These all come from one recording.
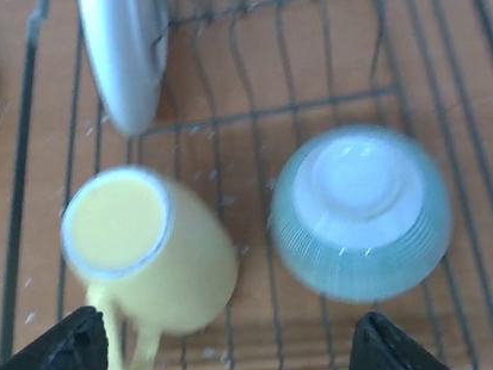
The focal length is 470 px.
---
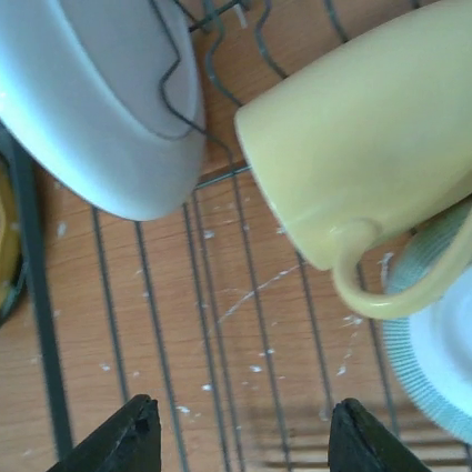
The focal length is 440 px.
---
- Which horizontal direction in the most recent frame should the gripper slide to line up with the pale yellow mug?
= right
